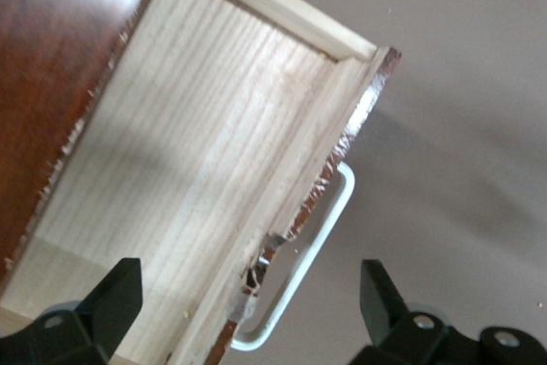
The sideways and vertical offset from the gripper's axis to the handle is 1.3 centimetres left and 10.6 centimetres down.
